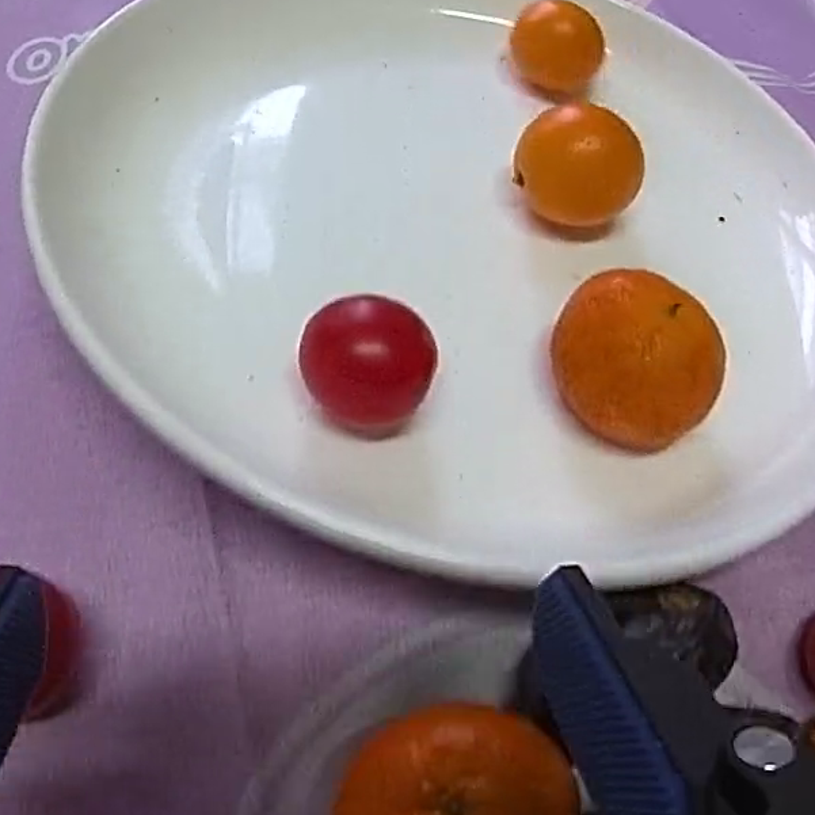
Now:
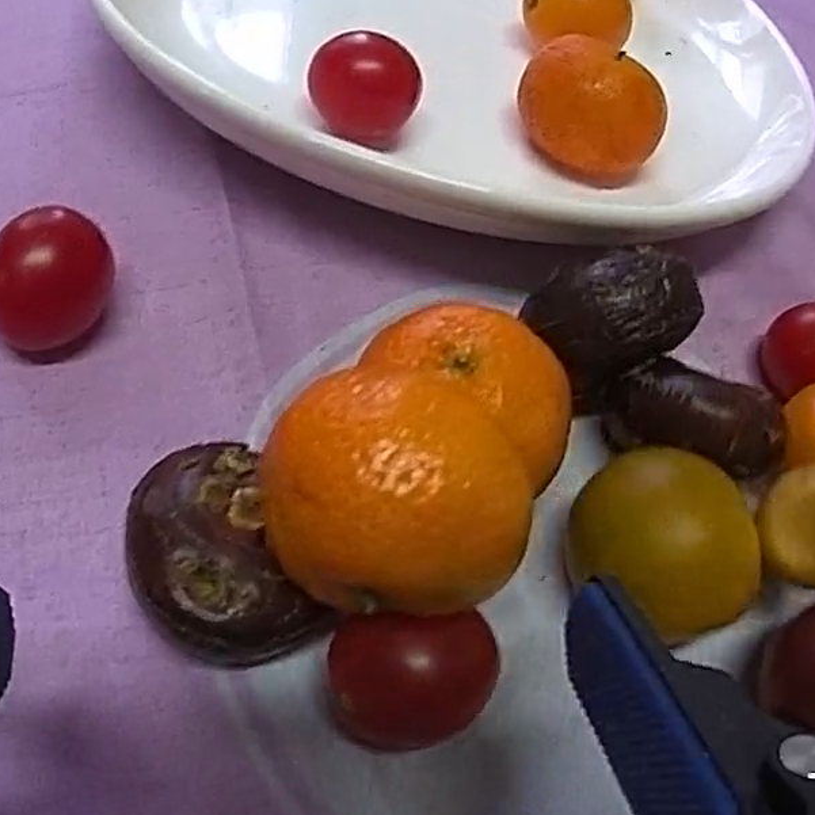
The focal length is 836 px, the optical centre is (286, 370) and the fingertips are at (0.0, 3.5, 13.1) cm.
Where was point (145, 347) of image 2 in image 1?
[122, 707]
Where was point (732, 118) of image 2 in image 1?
[797, 346]
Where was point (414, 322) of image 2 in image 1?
[406, 740]
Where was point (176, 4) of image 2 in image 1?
[148, 207]
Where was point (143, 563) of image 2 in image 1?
out of view
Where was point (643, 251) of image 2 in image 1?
[683, 606]
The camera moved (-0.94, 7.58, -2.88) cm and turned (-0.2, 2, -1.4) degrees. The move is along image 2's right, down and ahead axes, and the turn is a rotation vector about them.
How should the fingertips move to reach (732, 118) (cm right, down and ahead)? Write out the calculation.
Same point in image 1: (797, 346)
Lens distortion: too large to triangulate
Depth ≈ 25.5 cm
Right of the camera ≈ 15.7 cm
Down from the camera ≈ -8.9 cm
From the fingertips = (right, down, depth) − fingertips = (15.7, -8.9, 25.5) − (0.0, 3.5, 13.1) = (15.7, -12.4, 12.4) cm
Between the fingers? no
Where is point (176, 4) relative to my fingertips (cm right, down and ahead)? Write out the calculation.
Same point in image 1: (148, 207)
Lens distortion: too large to triangulate
Depth ≈ 26.2 cm
Right of the camera ≈ -3.7 cm
Down from the camera ≈ -12.4 cm
From the fingertips = (right, down, depth) − fingertips = (-3.7, -12.4, 26.2) − (0.0, 3.5, 13.1) = (-3.7, -15.9, 13.1) cm
Between the fingers? no
